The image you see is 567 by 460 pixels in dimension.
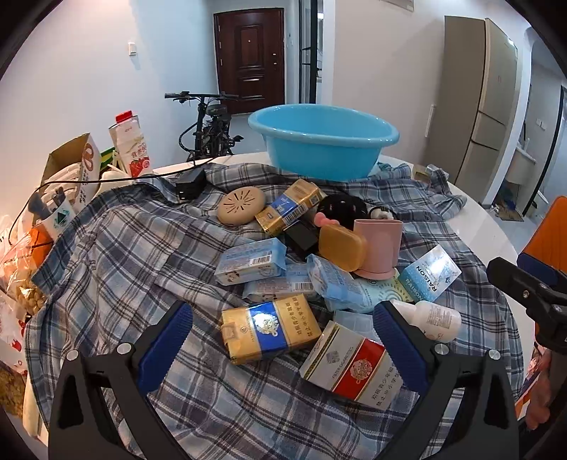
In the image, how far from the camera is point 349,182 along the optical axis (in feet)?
1.129

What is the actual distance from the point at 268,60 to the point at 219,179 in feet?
12.727

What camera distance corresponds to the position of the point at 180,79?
1.444 meters

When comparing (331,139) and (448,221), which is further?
(448,221)

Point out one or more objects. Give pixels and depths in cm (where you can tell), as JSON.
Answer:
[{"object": "black charger", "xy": [190, 184], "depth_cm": 35.8}, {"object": "plaid cloth", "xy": [118, 254], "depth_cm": 22.2}, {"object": "open cardboard box", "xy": [77, 166]}, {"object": "gold-and-blue box", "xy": [268, 329], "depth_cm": 18.3}, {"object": "blue basin", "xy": [322, 140], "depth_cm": 28.0}, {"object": "red-and-white box", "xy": [350, 364], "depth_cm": 14.9}]

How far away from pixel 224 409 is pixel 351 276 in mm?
188

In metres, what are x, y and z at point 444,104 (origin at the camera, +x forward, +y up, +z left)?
(1.136, 1.093, -1.300)

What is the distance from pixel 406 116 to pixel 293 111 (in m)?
1.481

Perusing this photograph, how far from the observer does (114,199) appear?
279 mm

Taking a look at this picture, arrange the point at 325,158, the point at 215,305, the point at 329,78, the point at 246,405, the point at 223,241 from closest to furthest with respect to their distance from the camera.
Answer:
the point at 246,405
the point at 215,305
the point at 223,241
the point at 325,158
the point at 329,78

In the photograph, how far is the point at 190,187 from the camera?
36.1cm

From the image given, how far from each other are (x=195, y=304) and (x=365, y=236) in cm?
19.9

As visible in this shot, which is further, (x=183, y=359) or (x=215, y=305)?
(x=215, y=305)

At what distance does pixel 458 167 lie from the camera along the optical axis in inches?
47.76

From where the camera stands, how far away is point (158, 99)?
113.0 cm

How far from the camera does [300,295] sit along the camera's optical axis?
218mm

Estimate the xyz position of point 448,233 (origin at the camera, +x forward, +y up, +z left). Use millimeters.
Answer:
(310, 10, -298)

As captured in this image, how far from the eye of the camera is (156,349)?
0.219 feet
